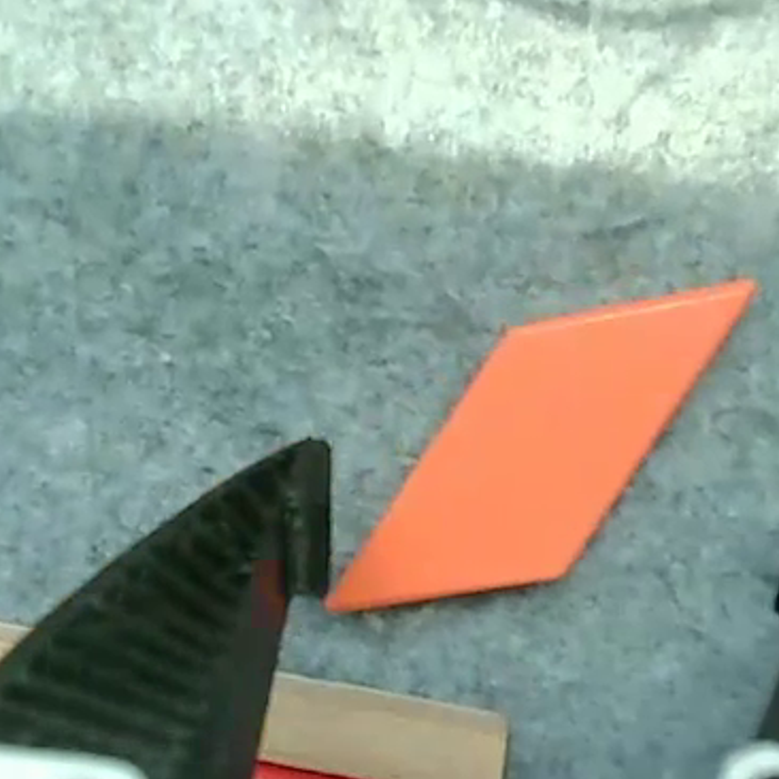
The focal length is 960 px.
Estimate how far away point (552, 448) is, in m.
0.133
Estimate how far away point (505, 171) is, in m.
0.144
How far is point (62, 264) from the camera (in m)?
0.154
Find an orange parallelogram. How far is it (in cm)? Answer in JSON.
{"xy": [552, 439], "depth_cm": 13.3}
